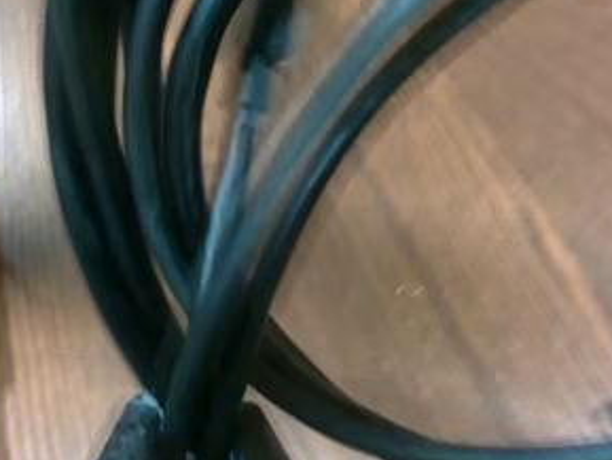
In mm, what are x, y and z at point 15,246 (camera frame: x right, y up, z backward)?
(-220, -13, -500)

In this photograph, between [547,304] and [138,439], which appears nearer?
[138,439]

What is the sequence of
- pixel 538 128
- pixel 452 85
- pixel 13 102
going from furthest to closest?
pixel 13 102 → pixel 452 85 → pixel 538 128

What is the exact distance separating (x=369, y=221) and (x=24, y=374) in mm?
249

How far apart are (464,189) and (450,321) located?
8.6 centimetres

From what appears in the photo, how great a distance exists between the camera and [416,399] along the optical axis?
38.6 cm

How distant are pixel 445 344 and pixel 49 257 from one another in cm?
28.1

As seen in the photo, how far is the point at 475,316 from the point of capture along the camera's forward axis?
1.313 feet

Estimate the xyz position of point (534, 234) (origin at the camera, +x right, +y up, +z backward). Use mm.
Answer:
(129, -2, -415)

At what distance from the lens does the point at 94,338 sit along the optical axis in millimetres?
449

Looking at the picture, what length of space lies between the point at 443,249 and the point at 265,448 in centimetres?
35.4

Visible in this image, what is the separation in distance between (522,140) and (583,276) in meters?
0.095

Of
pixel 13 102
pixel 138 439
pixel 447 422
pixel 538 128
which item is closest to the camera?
pixel 138 439

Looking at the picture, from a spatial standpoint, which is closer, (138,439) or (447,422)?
(138,439)

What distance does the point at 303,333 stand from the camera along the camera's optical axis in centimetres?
41.8

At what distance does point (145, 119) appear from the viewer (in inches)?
3.57

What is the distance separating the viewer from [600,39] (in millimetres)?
467

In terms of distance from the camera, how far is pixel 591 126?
1.442 feet

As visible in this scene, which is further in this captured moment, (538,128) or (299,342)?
(538,128)

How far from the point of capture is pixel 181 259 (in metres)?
0.097

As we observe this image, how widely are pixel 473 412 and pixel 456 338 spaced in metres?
0.040

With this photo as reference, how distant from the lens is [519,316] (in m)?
0.395

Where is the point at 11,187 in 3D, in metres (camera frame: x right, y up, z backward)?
(-0.238, 0.034, -0.529)
